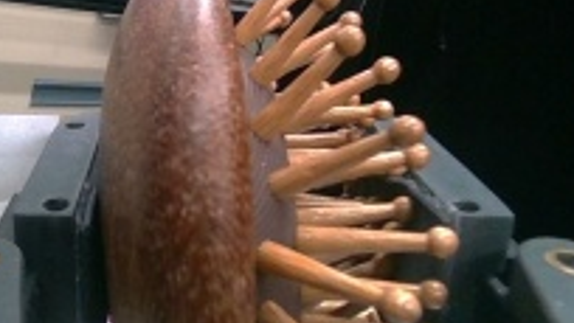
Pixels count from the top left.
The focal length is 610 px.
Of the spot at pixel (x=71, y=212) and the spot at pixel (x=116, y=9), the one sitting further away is the spot at pixel (x=116, y=9).
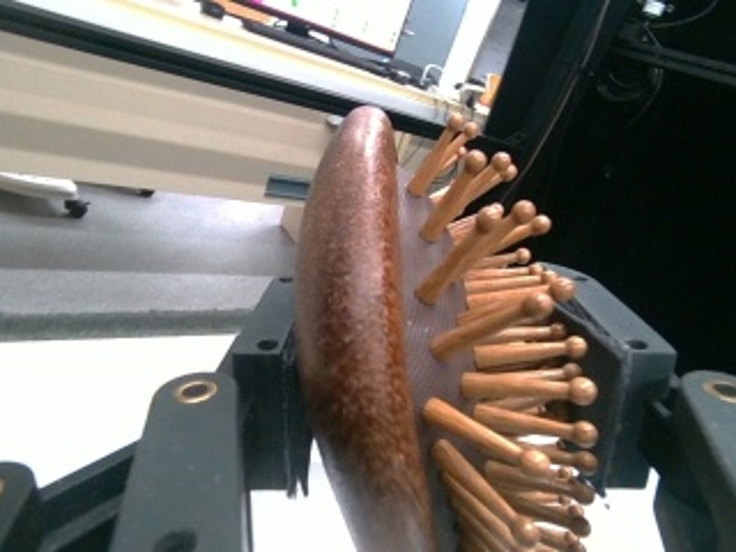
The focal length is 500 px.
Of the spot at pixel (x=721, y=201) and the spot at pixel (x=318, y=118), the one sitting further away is the spot at pixel (x=318, y=118).
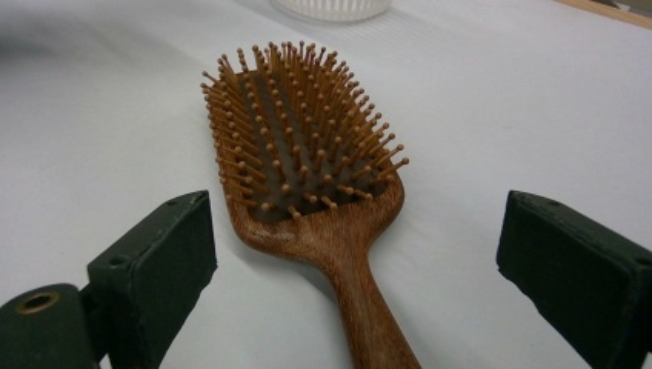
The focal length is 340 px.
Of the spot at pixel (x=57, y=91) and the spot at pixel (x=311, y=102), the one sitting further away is the spot at pixel (x=57, y=91).
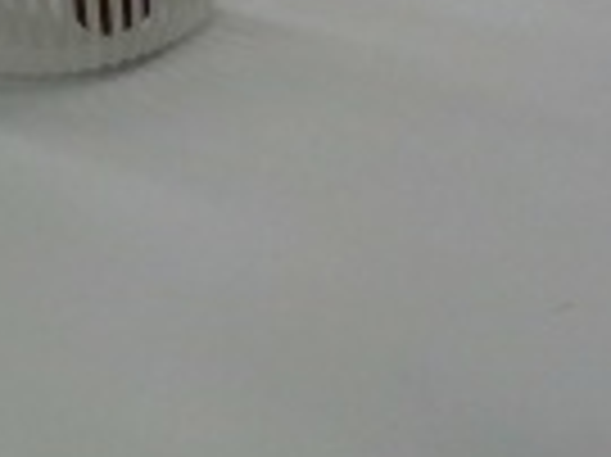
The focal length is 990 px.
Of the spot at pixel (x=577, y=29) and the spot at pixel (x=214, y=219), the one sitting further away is the spot at pixel (x=577, y=29).
